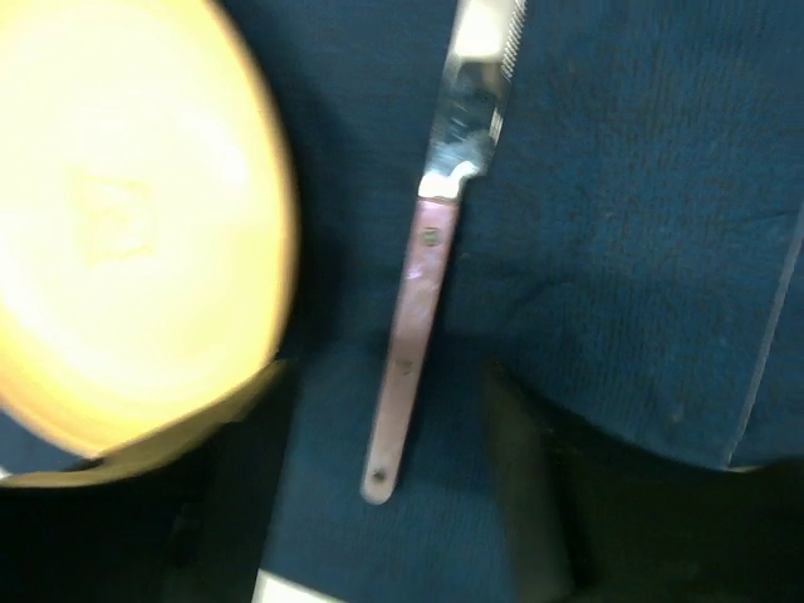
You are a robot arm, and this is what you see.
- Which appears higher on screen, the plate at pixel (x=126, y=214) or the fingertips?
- The plate at pixel (x=126, y=214)
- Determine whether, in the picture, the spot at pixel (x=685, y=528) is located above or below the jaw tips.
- Below
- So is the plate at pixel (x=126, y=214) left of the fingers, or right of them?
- Left
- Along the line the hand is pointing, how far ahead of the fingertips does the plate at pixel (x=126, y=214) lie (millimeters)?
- 73 mm
